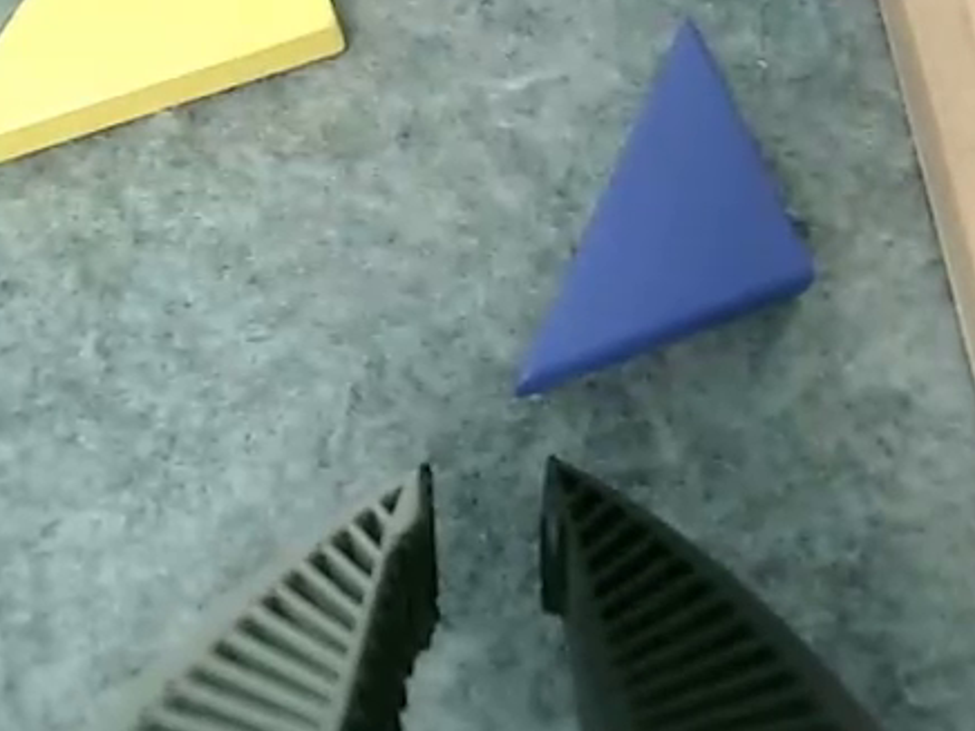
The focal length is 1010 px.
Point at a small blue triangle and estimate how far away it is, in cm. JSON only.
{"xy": [689, 244], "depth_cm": 14.7}
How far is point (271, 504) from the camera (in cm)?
14.5
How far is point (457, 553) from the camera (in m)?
0.143
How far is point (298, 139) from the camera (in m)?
0.160
